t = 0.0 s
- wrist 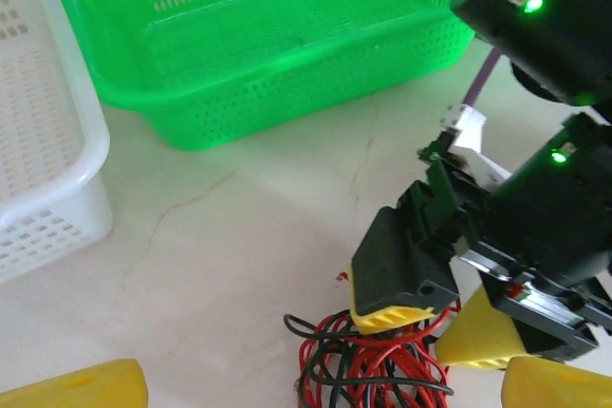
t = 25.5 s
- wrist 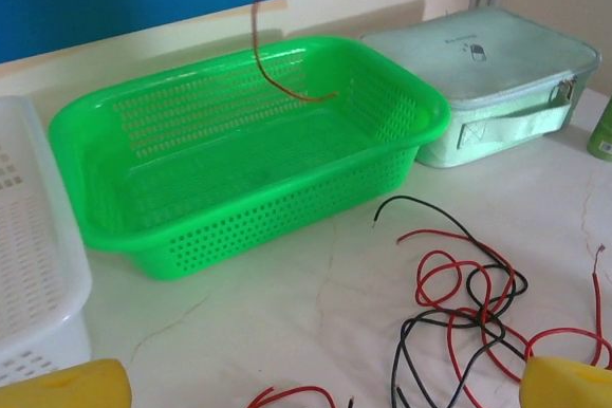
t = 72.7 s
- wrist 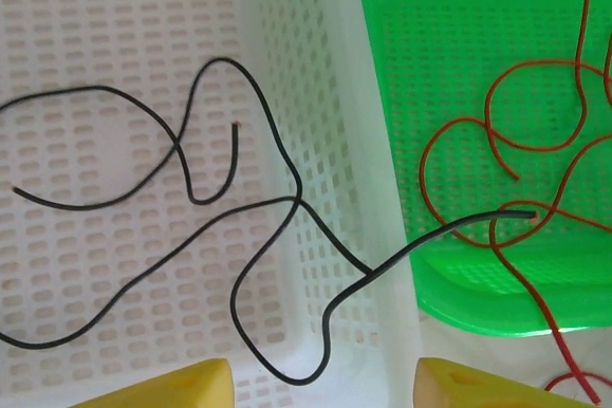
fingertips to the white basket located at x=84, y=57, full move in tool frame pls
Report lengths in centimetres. left by 14.5 cm, up by 5.6 cm, forward by 20.0 cm
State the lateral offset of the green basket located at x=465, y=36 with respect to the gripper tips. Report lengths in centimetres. right by 10.3 cm
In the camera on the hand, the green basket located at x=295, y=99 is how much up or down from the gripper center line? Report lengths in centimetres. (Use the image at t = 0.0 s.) up by 1.7 cm
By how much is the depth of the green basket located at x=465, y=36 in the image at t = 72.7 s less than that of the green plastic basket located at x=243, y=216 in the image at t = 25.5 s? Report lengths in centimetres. 6.6 cm
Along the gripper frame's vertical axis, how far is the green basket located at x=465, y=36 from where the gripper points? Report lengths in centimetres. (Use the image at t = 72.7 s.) up by 6.6 cm
